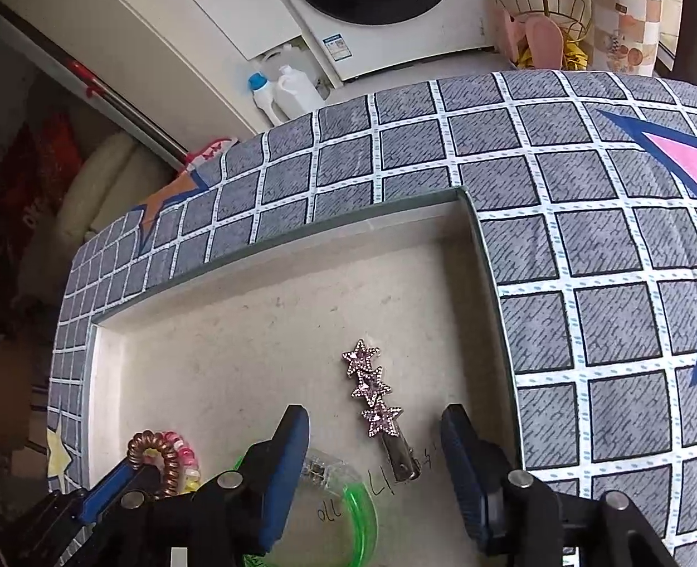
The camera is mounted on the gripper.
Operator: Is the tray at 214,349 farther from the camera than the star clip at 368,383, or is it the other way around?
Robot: The more distant is the tray.
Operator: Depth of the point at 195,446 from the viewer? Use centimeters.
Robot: Roughly 17.2 cm from the viewpoint.
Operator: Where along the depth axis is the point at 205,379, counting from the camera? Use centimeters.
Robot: The point at 205,379 sits about 18.7 cm away.
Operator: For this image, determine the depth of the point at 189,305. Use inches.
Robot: That's 8.2 in.
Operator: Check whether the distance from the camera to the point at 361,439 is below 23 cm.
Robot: Yep
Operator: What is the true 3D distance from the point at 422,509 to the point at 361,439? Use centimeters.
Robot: That's roughly 4.0 cm.
